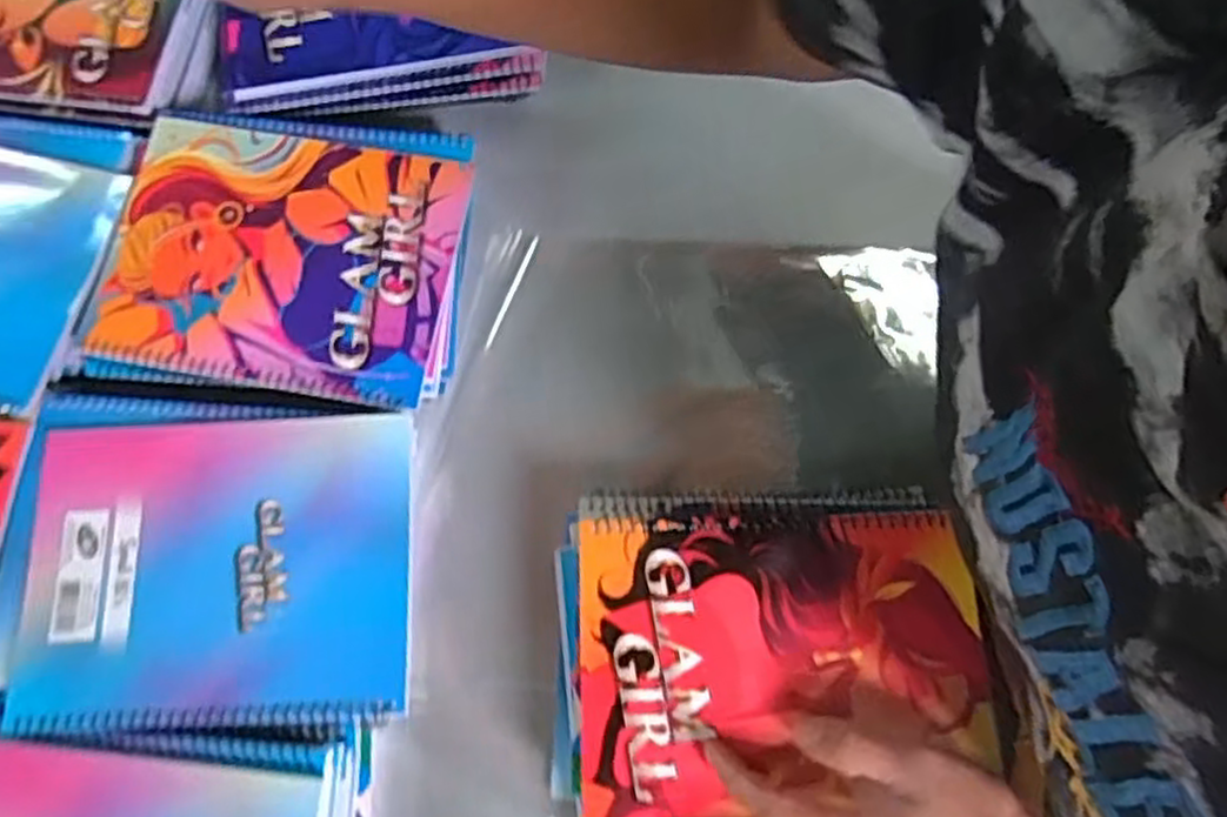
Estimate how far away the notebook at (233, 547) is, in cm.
43.7
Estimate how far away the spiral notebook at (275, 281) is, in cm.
48.6
